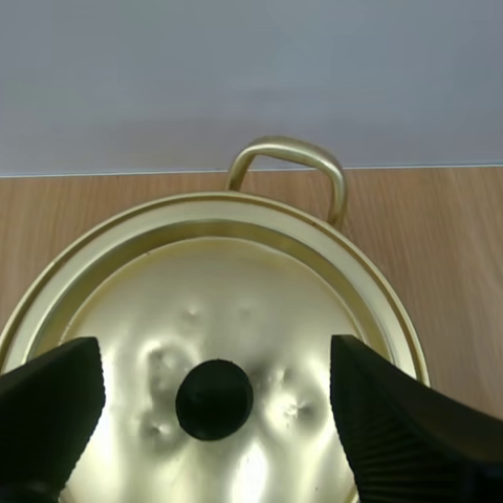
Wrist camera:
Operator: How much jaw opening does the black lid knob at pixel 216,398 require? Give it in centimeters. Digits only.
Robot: 2.8
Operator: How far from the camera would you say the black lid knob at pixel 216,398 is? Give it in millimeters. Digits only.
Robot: 146
